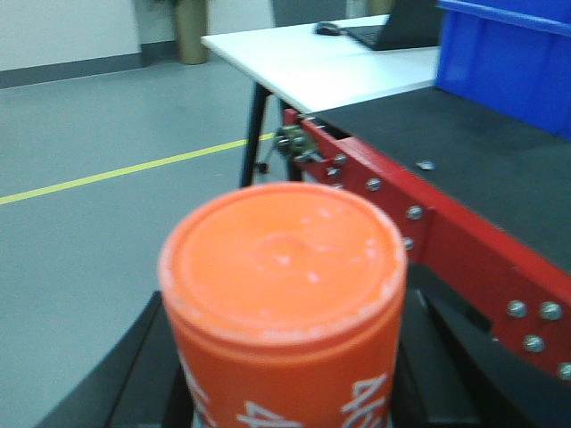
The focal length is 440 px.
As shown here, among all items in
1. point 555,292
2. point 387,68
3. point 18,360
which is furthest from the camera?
point 18,360

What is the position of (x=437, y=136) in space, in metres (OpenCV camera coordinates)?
(0.270, -0.111, 0.779)

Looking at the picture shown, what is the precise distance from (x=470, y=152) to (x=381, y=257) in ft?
2.34

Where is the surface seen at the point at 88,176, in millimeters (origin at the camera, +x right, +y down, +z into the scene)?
(-1008, -119, 2292)

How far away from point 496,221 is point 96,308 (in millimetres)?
1411

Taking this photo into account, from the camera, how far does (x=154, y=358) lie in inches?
3.49

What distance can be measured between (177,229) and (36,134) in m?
3.04

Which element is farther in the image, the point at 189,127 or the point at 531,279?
the point at 189,127

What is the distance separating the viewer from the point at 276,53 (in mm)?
1222

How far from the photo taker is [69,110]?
3043mm

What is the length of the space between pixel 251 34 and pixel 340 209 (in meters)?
1.39

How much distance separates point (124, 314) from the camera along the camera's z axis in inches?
61.07

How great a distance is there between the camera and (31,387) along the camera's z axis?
1324 millimetres

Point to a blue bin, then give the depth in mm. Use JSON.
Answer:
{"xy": [508, 62], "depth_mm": 798}

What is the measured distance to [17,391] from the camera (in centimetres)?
131.0

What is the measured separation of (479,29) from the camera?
824 millimetres

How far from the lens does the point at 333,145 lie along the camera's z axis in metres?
0.77

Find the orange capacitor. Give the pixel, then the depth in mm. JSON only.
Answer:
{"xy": [281, 285], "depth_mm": 79}
